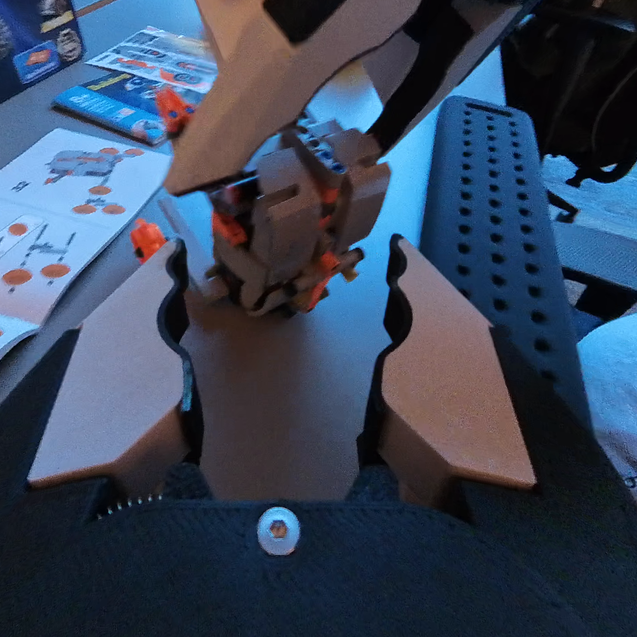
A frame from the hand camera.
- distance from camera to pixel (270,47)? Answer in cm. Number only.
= 8.1
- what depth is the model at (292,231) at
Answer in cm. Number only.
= 14.3
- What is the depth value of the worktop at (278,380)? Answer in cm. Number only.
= 22.0
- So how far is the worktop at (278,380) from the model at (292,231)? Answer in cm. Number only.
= 10.4
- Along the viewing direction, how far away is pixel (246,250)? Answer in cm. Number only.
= 16.5
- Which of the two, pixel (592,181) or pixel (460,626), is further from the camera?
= pixel (592,181)
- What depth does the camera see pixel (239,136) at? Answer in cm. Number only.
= 10.0
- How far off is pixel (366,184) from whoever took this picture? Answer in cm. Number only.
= 14.8
